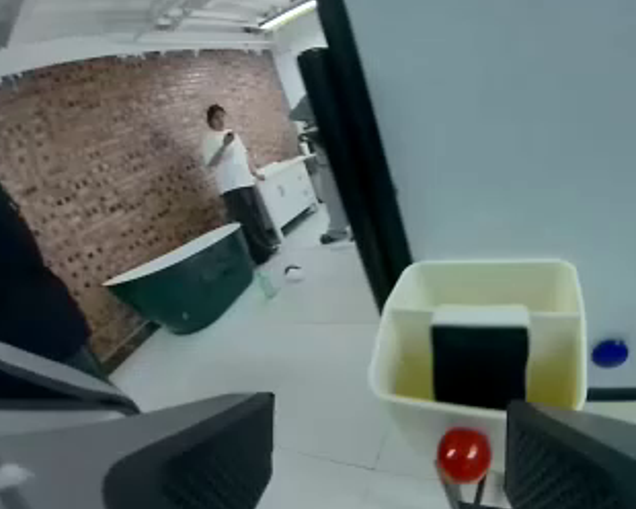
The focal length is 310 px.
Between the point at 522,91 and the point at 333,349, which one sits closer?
the point at 522,91

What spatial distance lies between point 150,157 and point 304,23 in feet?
8.18

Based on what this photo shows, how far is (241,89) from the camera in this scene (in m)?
3.55

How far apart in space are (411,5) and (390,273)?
0.608ft

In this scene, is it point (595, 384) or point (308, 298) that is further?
point (308, 298)

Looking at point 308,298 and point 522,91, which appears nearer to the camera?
point 522,91

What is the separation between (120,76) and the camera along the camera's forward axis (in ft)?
8.25

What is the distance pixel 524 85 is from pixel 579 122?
0.121 ft

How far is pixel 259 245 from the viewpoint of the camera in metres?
3.07

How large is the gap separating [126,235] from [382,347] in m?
2.96

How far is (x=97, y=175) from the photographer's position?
2419 mm

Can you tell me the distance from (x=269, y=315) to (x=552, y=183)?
2.06 meters

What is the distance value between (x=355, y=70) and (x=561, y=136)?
0.13 meters

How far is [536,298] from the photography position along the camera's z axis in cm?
18.3

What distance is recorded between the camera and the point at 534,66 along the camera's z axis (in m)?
0.12

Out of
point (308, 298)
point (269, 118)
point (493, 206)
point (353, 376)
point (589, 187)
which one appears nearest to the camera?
point (589, 187)

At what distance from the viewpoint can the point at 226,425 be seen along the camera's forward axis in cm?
6.7

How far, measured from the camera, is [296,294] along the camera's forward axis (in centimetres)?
221.1

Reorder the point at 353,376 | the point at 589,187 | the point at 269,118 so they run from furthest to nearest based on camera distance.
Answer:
the point at 269,118 → the point at 353,376 → the point at 589,187

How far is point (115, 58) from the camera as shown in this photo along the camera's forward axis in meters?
2.47

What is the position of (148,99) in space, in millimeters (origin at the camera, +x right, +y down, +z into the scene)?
(-1685, -1466, 2742)

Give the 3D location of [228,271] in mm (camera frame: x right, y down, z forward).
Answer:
(-730, 141, 2553)

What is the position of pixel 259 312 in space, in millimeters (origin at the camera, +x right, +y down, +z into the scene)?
(-413, 406, 2178)
